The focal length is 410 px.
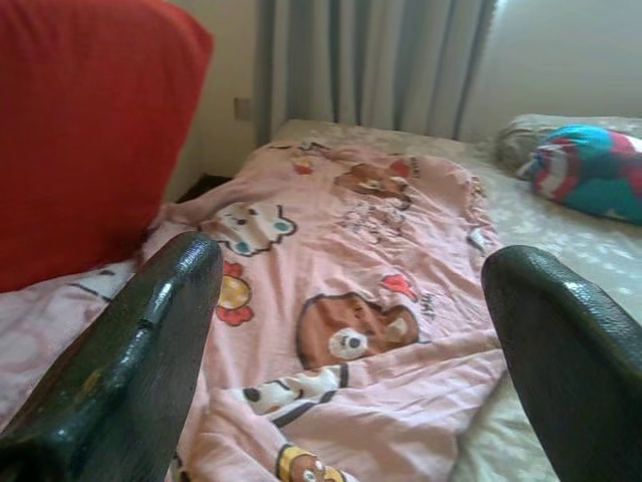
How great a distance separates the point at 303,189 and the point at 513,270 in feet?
2.804

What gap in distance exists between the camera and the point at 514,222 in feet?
3.045

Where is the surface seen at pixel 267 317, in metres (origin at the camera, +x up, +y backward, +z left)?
(-0.113, -0.585, 0.075)

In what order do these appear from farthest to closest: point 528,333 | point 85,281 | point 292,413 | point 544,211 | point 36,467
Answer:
point 544,211 → point 85,281 → point 292,413 → point 528,333 → point 36,467

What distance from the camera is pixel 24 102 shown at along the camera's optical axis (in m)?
0.380

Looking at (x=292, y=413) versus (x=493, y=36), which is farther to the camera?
(x=493, y=36)

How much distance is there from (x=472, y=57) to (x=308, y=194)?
777mm

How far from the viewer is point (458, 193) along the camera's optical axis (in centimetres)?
94.2

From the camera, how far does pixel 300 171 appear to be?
3.298ft

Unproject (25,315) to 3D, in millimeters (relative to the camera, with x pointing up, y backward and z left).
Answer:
(-85, -454, 332)

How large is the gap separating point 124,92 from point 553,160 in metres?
0.967

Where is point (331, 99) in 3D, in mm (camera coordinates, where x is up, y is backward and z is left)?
(492, -1400, -44)

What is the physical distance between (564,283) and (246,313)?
0.544 meters

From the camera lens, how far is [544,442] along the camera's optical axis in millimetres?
76

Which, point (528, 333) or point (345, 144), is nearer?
point (528, 333)

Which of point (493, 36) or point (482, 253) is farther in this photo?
point (493, 36)

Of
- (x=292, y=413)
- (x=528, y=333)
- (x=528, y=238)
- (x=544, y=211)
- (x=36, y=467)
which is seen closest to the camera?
(x=36, y=467)

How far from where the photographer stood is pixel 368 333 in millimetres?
571

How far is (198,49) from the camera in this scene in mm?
591

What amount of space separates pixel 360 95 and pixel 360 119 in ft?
0.277

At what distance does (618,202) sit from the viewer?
3.066 ft

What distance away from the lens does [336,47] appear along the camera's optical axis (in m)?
1.309

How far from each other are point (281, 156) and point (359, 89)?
0.503 meters
